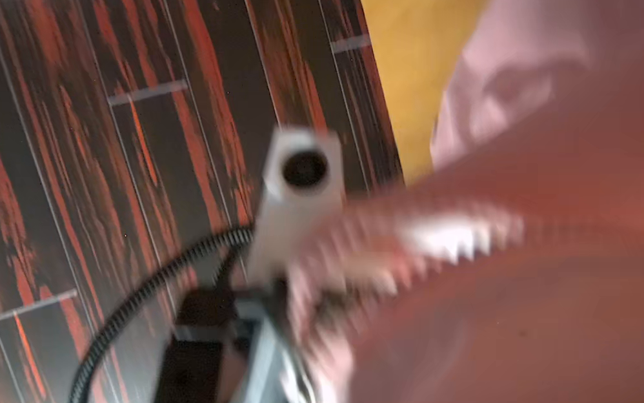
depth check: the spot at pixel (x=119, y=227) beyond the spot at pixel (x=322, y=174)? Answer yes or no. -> Yes
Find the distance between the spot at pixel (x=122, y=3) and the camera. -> About 0.633 m.
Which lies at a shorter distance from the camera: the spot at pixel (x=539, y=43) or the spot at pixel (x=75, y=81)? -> The spot at pixel (x=539, y=43), it seems.
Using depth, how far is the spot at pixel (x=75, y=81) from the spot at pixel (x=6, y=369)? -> The distance is about 0.387 m.
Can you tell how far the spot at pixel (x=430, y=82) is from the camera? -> Maybe 0.482 m.
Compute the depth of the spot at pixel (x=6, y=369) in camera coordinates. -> About 0.622 m.
